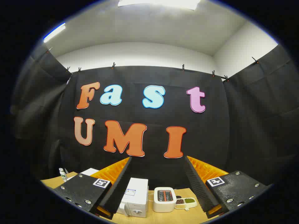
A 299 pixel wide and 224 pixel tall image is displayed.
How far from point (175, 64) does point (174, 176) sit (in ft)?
6.923

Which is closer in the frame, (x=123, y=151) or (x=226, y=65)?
(x=123, y=151)

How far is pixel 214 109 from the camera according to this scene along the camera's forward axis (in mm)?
811

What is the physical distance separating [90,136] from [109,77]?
68.9cm

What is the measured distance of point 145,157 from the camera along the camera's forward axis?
719mm

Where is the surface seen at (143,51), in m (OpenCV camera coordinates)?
(-0.151, -1.518, 1.859)

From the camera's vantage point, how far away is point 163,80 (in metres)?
0.910

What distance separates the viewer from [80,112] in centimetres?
87.3

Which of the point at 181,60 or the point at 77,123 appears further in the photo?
the point at 181,60

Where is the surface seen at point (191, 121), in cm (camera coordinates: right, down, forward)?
(34.4, 8.8, 78.1)

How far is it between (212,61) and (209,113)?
215.8cm

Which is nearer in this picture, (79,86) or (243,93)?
(243,93)

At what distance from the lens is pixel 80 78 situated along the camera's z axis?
0.995 meters

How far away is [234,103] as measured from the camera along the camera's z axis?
78.2cm

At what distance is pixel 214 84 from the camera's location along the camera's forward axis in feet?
2.969

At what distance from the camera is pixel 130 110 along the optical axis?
830 mm

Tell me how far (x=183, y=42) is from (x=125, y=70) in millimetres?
2014
